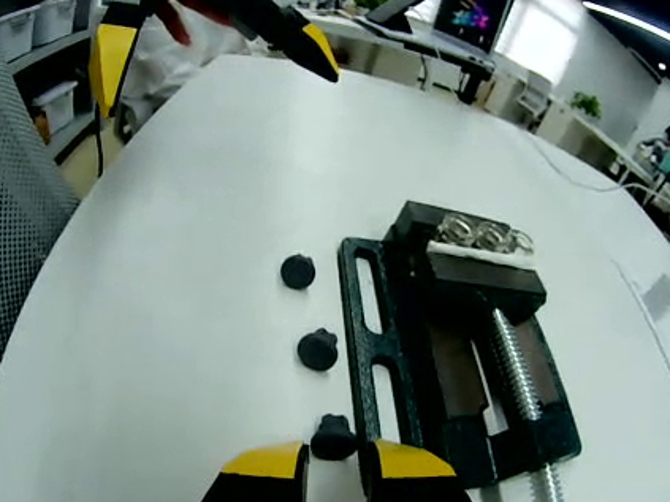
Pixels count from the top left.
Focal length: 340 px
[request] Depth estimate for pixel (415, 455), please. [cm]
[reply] 8.8 centimeters
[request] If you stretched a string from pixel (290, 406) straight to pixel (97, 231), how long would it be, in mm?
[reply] 157 millimeters
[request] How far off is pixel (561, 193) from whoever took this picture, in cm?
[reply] 43.4 centimeters
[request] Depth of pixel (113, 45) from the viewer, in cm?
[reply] 10.3 centimeters
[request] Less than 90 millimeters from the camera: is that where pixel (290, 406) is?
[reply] No
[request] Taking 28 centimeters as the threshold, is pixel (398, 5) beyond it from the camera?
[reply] Yes
